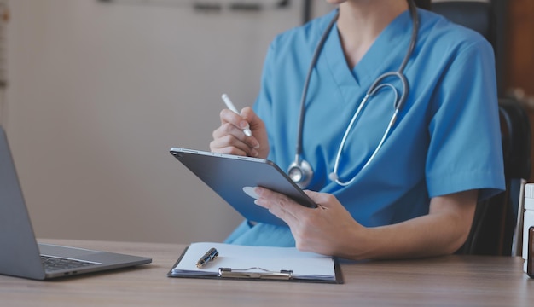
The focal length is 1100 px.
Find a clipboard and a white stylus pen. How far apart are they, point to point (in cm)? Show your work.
Clipboard: at (258, 269), depth ≈ 183.5 cm
White stylus pen: at (235, 111), depth ≈ 222.7 cm
Difference in the image plane ≈ 28.4 cm
Depth difference = 222.7 − 183.5 = 39.2 cm
Total distance = √(difference in the image plane² + depth difference²) = √(28.4² + 39.2²) = 48.4 cm
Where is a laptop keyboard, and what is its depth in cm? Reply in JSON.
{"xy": [62, 263], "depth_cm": 181.7}
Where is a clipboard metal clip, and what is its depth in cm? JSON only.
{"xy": [254, 274], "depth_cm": 180.2}
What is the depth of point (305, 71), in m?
2.558
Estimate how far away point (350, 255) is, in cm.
201.7
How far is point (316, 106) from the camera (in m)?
2.465
